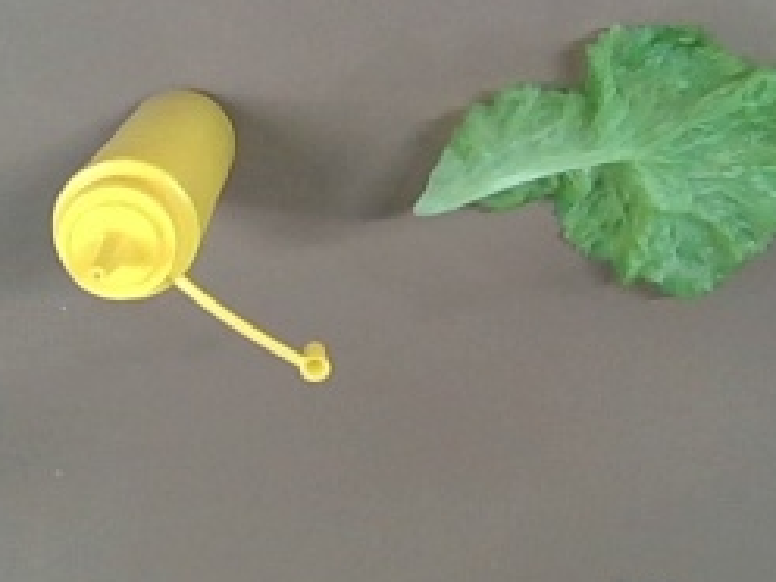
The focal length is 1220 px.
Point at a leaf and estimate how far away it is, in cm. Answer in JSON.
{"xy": [664, 167], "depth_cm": 50.8}
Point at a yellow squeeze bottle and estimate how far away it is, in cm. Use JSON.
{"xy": [136, 208], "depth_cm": 37.7}
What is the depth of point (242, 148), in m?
0.527
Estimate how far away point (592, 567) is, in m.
0.583
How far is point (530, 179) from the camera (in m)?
0.496
